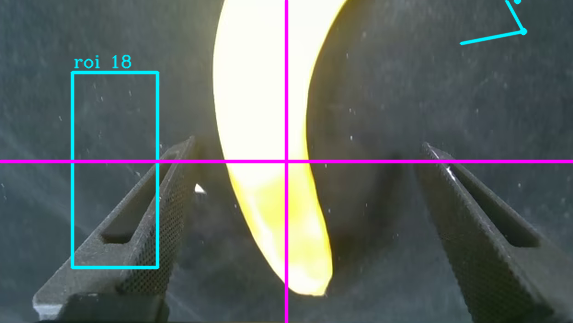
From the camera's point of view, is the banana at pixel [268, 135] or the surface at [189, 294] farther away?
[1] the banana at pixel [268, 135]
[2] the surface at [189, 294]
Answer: [2]
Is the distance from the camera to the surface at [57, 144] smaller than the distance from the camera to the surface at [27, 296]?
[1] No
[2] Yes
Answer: [2]
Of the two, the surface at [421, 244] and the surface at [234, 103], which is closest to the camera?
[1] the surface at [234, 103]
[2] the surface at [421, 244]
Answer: [1]
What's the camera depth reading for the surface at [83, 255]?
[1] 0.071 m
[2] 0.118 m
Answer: [1]
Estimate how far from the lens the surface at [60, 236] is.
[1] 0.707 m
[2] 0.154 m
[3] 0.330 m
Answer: [2]
